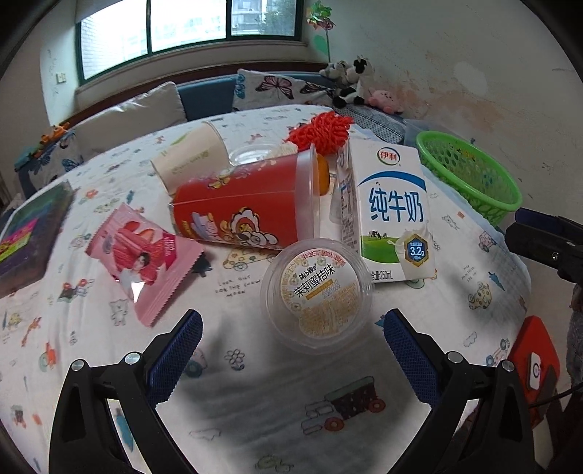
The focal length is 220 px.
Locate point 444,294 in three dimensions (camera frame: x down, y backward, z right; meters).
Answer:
(0.042, -0.170, 0.142)

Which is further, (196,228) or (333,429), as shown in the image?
(196,228)

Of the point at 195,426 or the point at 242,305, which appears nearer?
the point at 195,426

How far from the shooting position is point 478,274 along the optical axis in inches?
7.26

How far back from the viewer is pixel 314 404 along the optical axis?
115 millimetres

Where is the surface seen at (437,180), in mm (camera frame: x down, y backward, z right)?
(-114, -306, 245)

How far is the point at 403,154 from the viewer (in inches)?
5.95

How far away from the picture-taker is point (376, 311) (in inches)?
6.30

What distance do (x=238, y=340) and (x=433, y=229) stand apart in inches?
9.32

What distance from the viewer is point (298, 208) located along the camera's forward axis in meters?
0.135

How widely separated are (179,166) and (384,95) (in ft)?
4.210

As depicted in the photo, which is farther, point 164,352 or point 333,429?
point 333,429

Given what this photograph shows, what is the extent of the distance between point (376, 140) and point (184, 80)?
1.357 metres

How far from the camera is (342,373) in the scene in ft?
0.423

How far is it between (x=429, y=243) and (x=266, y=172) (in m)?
0.127

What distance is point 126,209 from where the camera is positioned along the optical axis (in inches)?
6.76

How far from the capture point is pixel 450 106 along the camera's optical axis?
73.7 cm

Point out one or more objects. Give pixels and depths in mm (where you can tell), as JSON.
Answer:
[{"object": "white milk carton", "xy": [392, 212], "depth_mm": 145}, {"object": "pink wrapper", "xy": [146, 259], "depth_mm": 149}, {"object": "clear jelly cup", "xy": [317, 295]}, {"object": "paper cup", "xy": [190, 160], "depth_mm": 222}, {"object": "patterned white cloth", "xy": [255, 401], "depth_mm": 115}, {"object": "dark box", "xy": [33, 233]}]
